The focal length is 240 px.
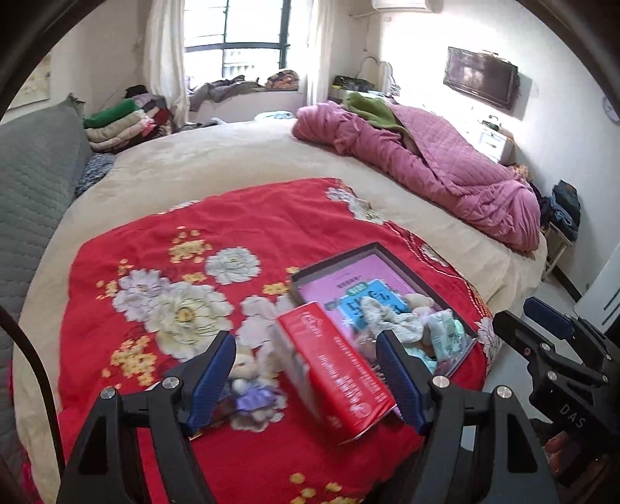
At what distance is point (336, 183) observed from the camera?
763mm

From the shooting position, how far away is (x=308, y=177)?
805mm

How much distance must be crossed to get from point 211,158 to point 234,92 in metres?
2.044

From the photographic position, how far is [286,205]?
0.627 meters

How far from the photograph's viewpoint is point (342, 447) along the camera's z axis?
0.255 m

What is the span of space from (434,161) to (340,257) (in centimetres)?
66.1

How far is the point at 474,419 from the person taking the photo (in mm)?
59

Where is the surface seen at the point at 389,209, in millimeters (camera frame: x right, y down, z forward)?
(257, -193, 703)

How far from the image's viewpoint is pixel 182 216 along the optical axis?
1.852 ft

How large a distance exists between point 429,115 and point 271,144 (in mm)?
835

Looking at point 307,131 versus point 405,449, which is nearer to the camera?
point 405,449

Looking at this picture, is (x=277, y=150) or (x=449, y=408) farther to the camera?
(x=277, y=150)

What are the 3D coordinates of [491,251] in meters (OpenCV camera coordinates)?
(0.596, -0.063, 0.601)

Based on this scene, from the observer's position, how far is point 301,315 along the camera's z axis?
30.7cm

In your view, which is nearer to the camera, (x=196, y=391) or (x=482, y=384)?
(x=196, y=391)

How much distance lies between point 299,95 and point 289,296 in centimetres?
316.0

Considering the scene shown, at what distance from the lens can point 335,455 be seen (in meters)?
0.246
